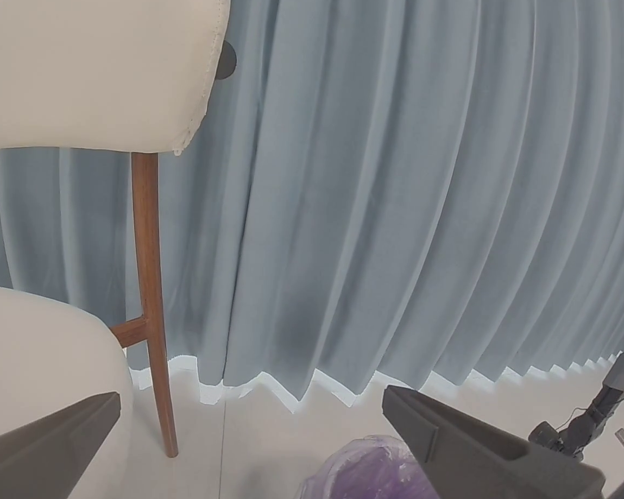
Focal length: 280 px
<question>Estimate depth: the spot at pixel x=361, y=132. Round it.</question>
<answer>20 in.</answer>
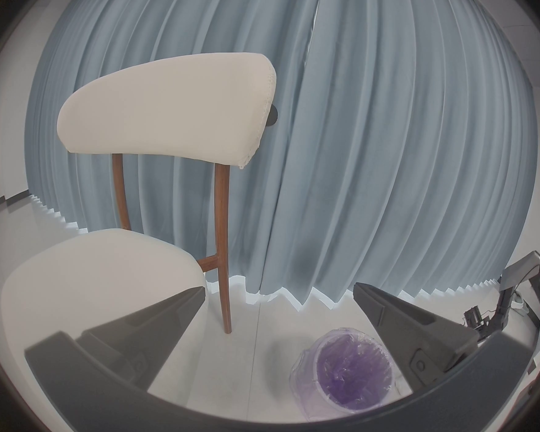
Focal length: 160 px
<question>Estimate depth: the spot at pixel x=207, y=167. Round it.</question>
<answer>22 in.</answer>
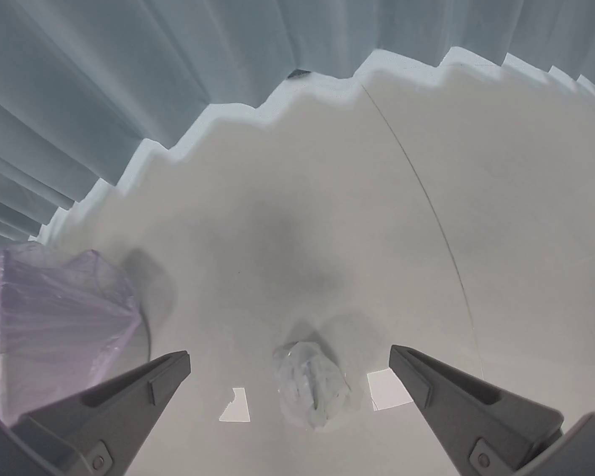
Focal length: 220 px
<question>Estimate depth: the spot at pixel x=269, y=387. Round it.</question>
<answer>9 in.</answer>
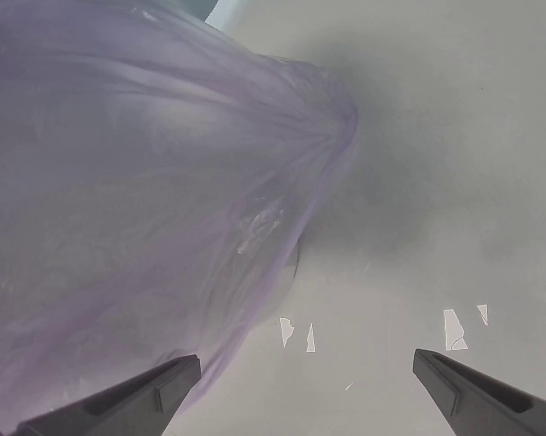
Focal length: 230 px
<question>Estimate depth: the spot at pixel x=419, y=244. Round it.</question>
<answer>6 in.</answer>
